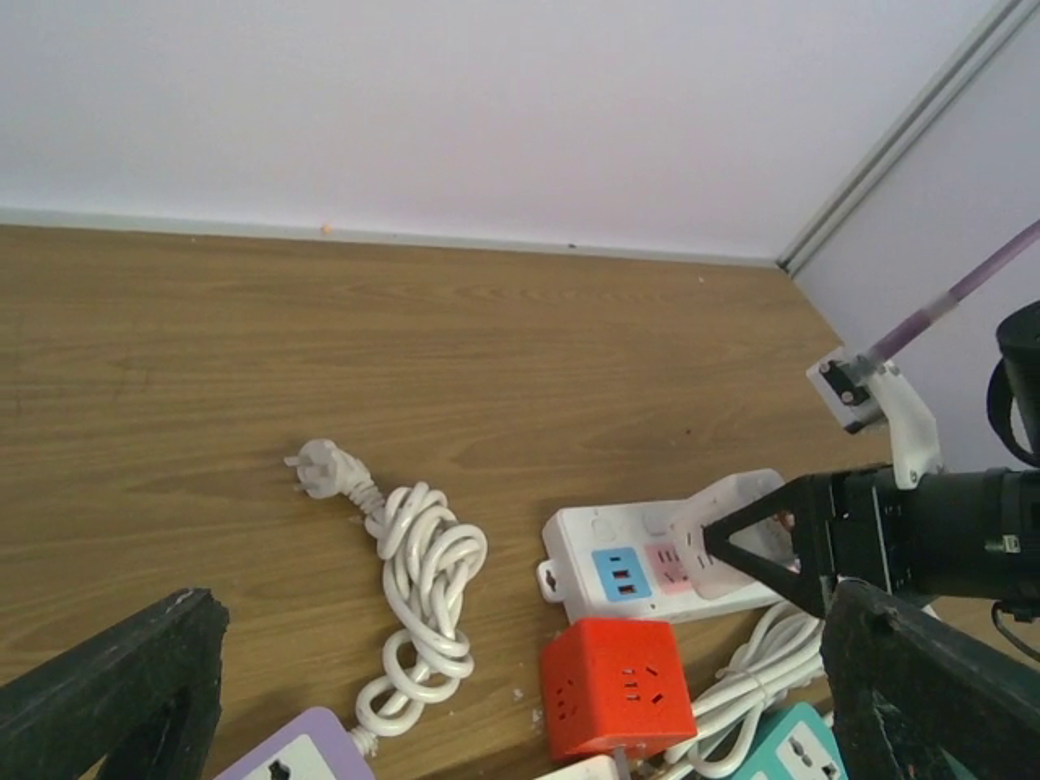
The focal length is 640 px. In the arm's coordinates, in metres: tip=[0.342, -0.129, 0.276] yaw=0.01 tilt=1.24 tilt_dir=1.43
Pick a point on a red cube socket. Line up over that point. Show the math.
Red cube socket: at (615, 691)
Spot straight below the gripper: below the picture
Gap right in the picture ~ 0.133 m
Gap up in the picture ~ 0.071 m
Picture right, in the arm's axes = (cos(yaw), sin(yaw)) = (cos(0.01), sin(0.01)) = (1.000, 0.010)
Picture up, in the arm's axes = (-sin(yaw), cos(yaw)) = (-0.010, 1.000)
Move = gap right * picture right + gap up * picture up = 0.133 * (1.000, 0.010) + 0.071 * (-0.010, 1.000) = (0.132, 0.072) m
Goal = tip + move = (0.342, -0.129) + (0.132, 0.072) = (0.474, -0.057) m
Length of the move = sqrt(0.132**2 + 0.072**2) = 0.150 m
Lined up before moving (within 0.02 m)? 0.150 >= 0.02, so no
